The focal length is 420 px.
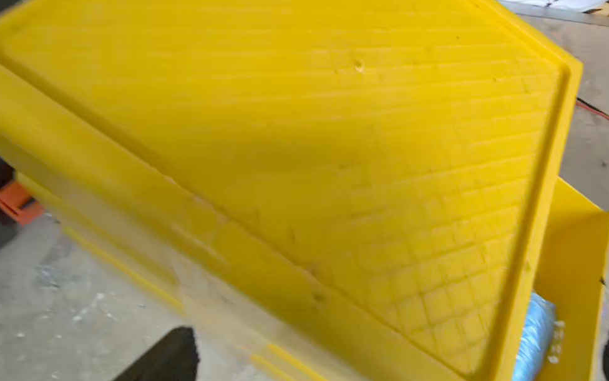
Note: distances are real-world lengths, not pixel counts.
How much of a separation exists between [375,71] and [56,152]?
0.11 metres

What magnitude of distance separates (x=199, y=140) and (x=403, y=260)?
80 millimetres

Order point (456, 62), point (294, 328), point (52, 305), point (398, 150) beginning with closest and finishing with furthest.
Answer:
point (294, 328), point (398, 150), point (456, 62), point (52, 305)

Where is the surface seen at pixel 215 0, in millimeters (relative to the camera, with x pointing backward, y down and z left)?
(-171, -71, 34)

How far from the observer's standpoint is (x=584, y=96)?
50.3 cm

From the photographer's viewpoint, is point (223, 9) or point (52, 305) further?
point (52, 305)

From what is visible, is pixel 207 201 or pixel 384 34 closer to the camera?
pixel 207 201

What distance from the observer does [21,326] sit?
0.34m

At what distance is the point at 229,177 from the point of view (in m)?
0.15

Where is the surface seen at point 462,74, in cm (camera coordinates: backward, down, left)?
(-18.6, -5.1, -7.5)

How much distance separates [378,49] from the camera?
18.1 centimetres

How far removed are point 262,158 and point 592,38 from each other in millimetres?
643

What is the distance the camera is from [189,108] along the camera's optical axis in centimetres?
15.6

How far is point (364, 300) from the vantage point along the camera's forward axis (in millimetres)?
145

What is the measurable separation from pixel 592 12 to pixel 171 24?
72.2 centimetres

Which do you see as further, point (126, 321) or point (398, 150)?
point (126, 321)

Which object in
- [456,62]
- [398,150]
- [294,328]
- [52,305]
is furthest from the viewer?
[52,305]

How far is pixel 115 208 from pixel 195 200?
23 mm

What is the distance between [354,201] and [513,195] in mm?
72

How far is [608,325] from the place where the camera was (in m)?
0.40

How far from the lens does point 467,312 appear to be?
0.490 feet

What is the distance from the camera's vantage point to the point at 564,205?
0.30 metres

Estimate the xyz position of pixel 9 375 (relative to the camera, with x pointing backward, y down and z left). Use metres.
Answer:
(-0.327, 0.099, 0.170)
